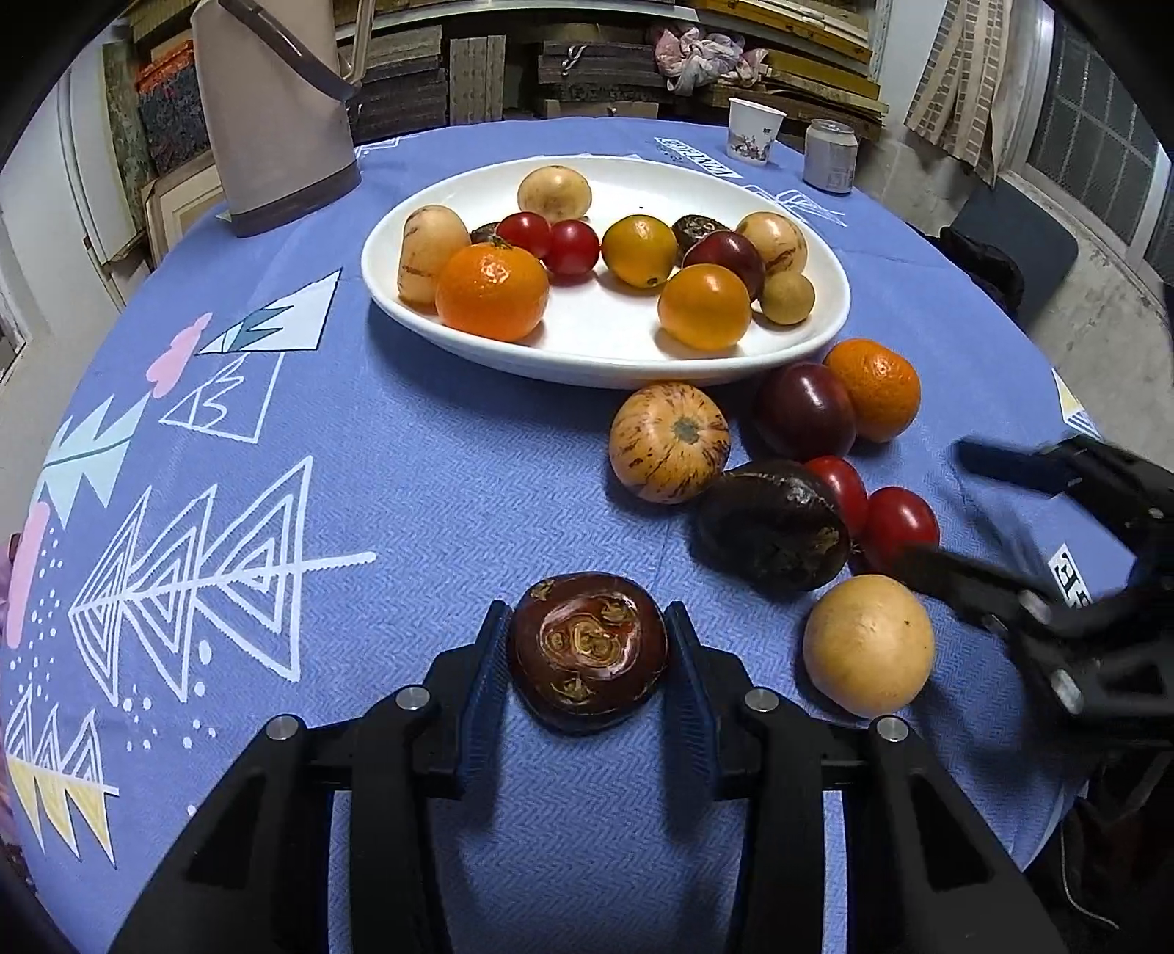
An instruction says 'move ___ from the dark brown fruit at (x=588, y=643) to reach the tall beige thermos jug' in the camera's view. Which word would make it wrong, left or right? right
If you index the photo as a matrix with rows counted from the top, does the red tomato at (x=850, y=492) sit in a later row than the tall beige thermos jug? yes
If the red tomato at (x=850, y=492) shifted slightly left in the frame, would the horizontal distance between the red tomato at (x=850, y=492) and the tall beige thermos jug shrink? yes
If I tell someone to run a cable straight from the camera to one object, which needs more cable, the dark brown fruit at (x=588, y=643) or the tall beige thermos jug? the tall beige thermos jug
Compared with the dark brown fruit at (x=588, y=643), which side edge of the frame is the red tomato at (x=850, y=492) closer to, left or right? right
